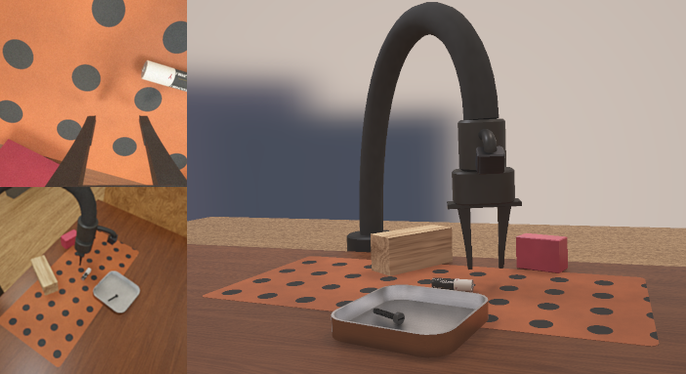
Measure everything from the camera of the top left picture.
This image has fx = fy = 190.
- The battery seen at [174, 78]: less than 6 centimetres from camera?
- no
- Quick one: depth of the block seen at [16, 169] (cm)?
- around 17.5 centimetres
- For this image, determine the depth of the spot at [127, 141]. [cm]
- around 18.1 centimetres
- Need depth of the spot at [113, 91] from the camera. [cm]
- around 16.0 centimetres
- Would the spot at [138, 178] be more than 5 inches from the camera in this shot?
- yes
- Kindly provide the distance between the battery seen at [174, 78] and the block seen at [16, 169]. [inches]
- around 5.9 inches
